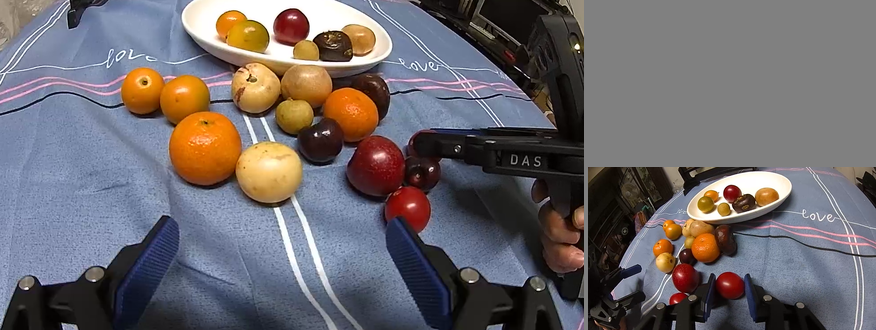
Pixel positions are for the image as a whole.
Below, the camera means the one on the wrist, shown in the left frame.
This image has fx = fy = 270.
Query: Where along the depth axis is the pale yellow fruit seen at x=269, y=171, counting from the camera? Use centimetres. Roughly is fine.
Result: ~15 centimetres.
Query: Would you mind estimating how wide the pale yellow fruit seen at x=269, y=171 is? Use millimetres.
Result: ~38 millimetres.
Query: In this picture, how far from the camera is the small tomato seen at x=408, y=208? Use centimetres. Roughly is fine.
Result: ~15 centimetres.
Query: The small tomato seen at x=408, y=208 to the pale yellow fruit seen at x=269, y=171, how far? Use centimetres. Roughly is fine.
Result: ~9 centimetres.
